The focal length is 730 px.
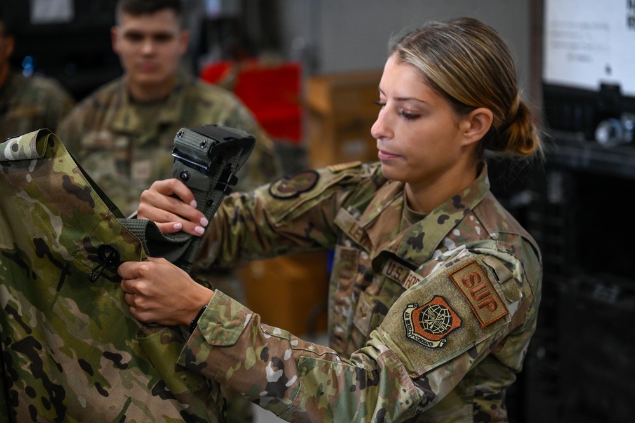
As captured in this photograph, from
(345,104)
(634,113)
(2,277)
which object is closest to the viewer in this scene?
(2,277)

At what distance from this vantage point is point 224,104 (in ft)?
8.54

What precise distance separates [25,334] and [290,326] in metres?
2.60

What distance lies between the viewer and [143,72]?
2.60 meters

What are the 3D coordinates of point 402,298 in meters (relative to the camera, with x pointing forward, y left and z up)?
(1.24, -0.14, -0.15)

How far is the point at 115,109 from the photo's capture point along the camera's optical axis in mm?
2674

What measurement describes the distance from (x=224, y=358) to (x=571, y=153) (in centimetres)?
141

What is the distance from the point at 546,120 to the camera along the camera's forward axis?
2275mm

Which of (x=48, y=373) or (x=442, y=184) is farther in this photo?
(x=442, y=184)

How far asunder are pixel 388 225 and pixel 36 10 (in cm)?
255

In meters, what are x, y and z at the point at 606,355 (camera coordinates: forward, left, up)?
(2.16, -0.85, -0.42)

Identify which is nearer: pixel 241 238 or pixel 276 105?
pixel 241 238

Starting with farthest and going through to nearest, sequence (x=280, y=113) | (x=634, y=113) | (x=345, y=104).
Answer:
(x=280, y=113)
(x=345, y=104)
(x=634, y=113)

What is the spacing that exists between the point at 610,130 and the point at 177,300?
1.41 meters

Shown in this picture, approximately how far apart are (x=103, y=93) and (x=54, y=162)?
1705mm

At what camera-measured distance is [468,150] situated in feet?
4.67

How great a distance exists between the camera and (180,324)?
1.19m

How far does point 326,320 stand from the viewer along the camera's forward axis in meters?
3.77

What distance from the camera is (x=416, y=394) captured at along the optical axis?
1.17m

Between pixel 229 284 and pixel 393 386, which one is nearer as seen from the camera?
pixel 393 386

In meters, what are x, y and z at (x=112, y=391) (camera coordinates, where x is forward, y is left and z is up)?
(1.19, 0.33, -0.29)

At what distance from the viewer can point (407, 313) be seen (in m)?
1.22

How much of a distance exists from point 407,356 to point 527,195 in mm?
1432
